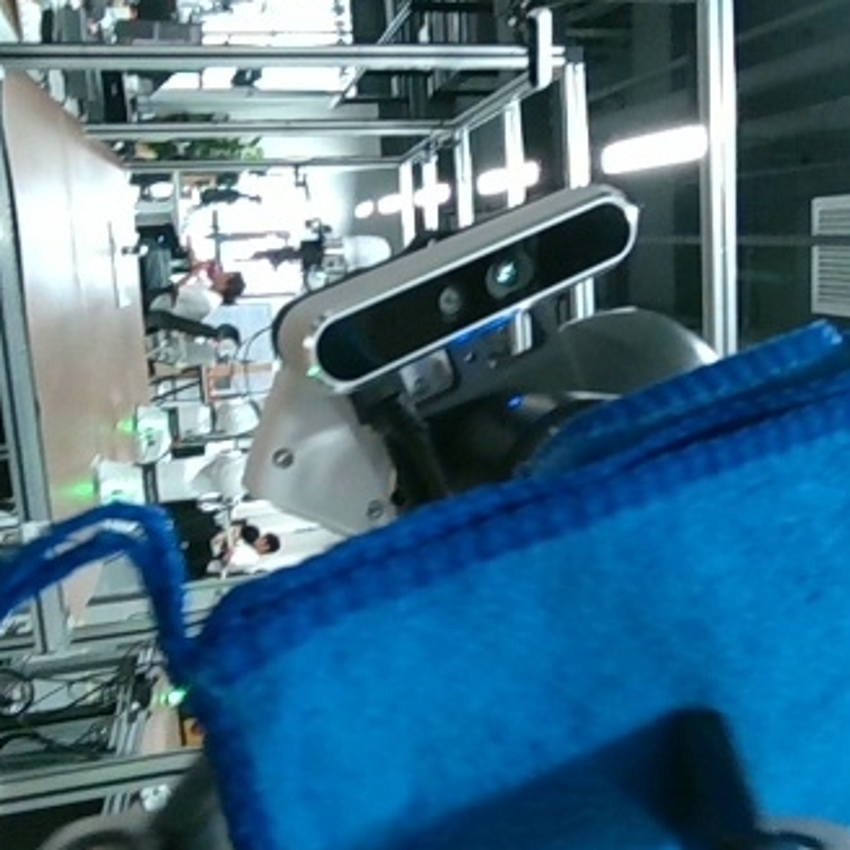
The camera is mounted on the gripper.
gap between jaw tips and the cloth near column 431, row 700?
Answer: 4.8 cm
